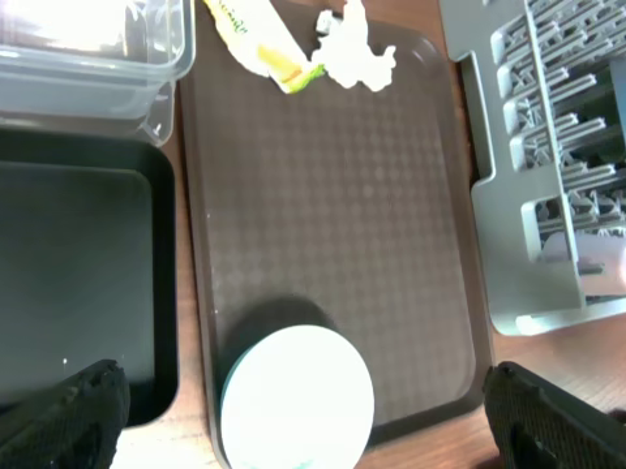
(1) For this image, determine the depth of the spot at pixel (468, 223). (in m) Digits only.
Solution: 0.469
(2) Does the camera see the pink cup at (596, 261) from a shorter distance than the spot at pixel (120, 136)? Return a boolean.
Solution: False
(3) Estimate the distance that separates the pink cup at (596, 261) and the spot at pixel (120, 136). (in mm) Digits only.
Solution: 450
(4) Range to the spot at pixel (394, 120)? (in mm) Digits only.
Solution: 445
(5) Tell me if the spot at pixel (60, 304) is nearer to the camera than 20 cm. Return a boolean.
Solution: False
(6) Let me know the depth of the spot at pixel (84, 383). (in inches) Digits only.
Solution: 3.2
